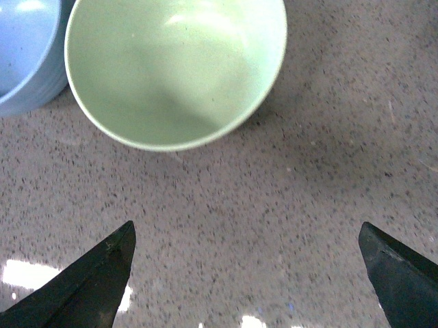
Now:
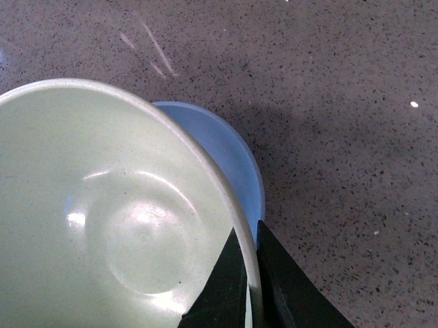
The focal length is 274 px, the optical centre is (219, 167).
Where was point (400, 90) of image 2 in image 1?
out of view
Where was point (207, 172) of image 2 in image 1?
moved
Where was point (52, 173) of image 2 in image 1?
out of view
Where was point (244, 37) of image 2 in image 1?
out of view
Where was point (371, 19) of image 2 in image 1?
out of view
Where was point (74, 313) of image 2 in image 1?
out of view
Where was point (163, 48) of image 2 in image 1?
out of view
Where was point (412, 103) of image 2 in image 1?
out of view
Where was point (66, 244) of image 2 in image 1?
out of view
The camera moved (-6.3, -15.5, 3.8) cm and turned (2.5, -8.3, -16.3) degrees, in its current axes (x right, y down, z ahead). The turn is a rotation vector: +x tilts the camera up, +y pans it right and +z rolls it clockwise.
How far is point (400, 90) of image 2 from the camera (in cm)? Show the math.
Same point in image 1: out of view, so can't triangulate
Depth ~ 19.9 cm
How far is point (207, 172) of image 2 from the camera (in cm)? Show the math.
Same point in image 1: it moved, so can't triangulate
Depth ~ 7.5 cm
